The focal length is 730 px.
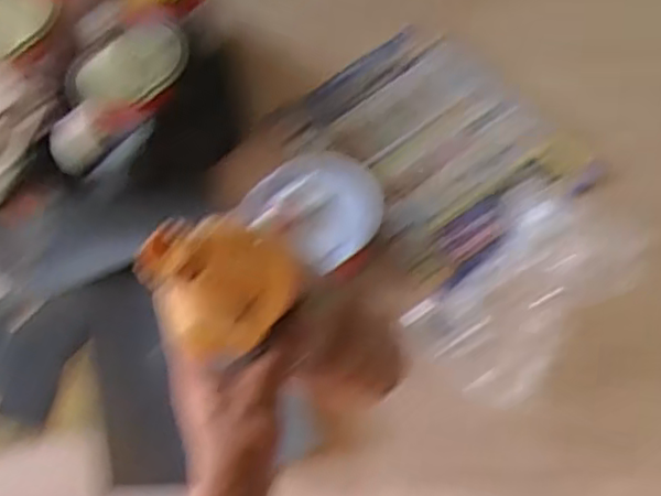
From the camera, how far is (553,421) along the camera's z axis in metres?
0.719

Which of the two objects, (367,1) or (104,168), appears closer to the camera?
(104,168)

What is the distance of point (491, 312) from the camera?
75.3cm

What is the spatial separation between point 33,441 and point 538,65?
75.4cm

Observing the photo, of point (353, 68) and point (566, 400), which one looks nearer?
point (566, 400)

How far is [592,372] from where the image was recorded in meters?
0.725

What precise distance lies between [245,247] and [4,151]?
23.60 inches

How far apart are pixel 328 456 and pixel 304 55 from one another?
1.666ft

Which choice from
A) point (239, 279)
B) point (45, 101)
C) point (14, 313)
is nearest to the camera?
point (239, 279)

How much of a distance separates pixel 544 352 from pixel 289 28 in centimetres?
50.1

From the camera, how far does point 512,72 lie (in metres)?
0.943

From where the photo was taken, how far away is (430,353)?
2.446ft

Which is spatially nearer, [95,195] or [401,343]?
[401,343]

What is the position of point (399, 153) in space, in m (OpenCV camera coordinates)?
(0.082, -0.113, 0.877)

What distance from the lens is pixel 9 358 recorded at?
0.801 meters

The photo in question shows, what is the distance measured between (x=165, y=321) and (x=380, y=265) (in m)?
0.410

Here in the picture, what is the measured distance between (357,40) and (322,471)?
1.782 ft

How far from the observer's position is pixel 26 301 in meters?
0.828

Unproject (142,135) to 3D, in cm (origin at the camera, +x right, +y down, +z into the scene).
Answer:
(-21.5, -12.9, 83.0)

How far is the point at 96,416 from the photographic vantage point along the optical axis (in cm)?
76.6

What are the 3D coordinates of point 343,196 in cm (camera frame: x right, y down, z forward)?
(1.3, -5.5, 78.1)

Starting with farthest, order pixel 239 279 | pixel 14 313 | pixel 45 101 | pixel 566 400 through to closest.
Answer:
pixel 45 101 → pixel 14 313 → pixel 566 400 → pixel 239 279

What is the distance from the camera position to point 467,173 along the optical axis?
2.859 ft
